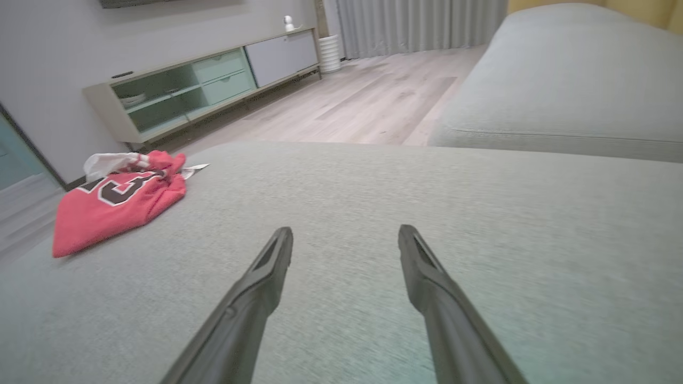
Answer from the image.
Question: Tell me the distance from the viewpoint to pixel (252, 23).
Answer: 93.7 inches.

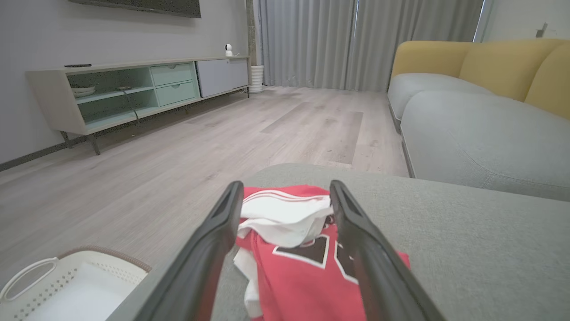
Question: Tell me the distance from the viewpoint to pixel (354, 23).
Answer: 118.6 inches.

